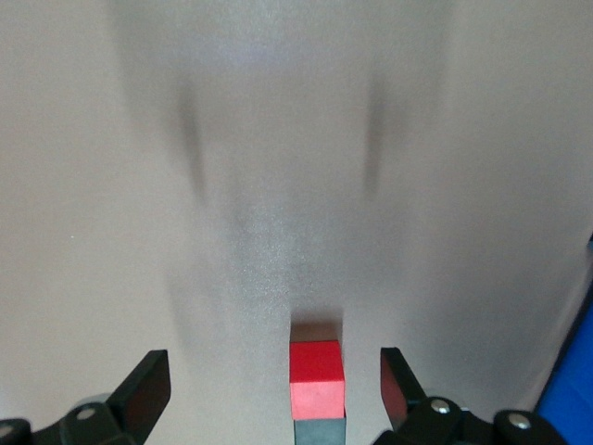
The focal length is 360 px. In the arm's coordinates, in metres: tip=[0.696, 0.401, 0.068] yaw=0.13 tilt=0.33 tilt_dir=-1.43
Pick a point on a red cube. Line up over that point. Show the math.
Red cube: at (315, 375)
Spot straight below the gripper: (279, 270)
Error right in the picture ≈ 0.022 m
Error up in the picture ≈ -0.058 m
Picture right, in the arm's axes = (cos(yaw), sin(yaw)) = (cos(0.13), sin(0.13)) = (0.992, 0.130)
Picture up, in the arm's axes = (-sin(yaw), cos(yaw)) = (-0.130, 0.992)
Move = error right × picture right + error up × picture up = 0.022 × (0.992, 0.130) + (-0.058) × (-0.130, 0.992) = (0.029, -0.055) m
Target = tip + move = (0.696, 0.401) + (0.029, -0.055) = (0.725, 0.346) m
Distance to move = √(0.029² + (-0.055)²) = 0.062 m
Lined up to begin with (within 0.02 m)? 0.062 ≥ 0.02, so no
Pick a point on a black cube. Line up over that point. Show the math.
Black cube: at (320, 431)
Spot straight below the gripper: (279, 270)
Error right in the picture ≈ 0.025 m
Error up in the picture ≈ -0.108 m
Picture right, in the arm's axes = (cos(yaw), sin(yaw)) = (cos(0.13), sin(0.13)) = (0.992, 0.130)
Picture up, in the arm's axes = (-sin(yaw), cos(yaw)) = (-0.130, 0.992)
Move = error right × picture right + error up × picture up = 0.025 × (0.992, 0.130) + (-0.108) × (-0.130, 0.992) = (0.039, -0.104) m
Target = tip + move = (0.696, 0.401) + (0.039, -0.104) = (0.735, 0.297) m
Distance to move = √(0.039² + (-0.104)²) = 0.111 m
Lined up to begin with (within 0.02 m)? 0.111 ≥ 0.02, so no
